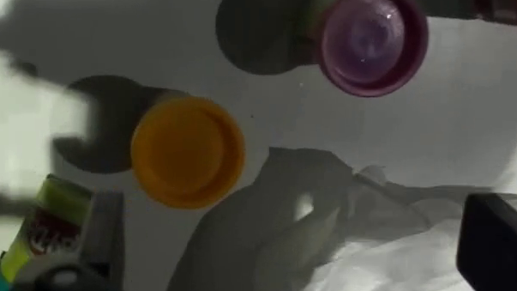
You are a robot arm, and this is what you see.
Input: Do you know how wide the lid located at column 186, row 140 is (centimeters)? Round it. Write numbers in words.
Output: Five centimetres.
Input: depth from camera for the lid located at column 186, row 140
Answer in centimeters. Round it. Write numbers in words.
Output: Twenty-eight centimetres.
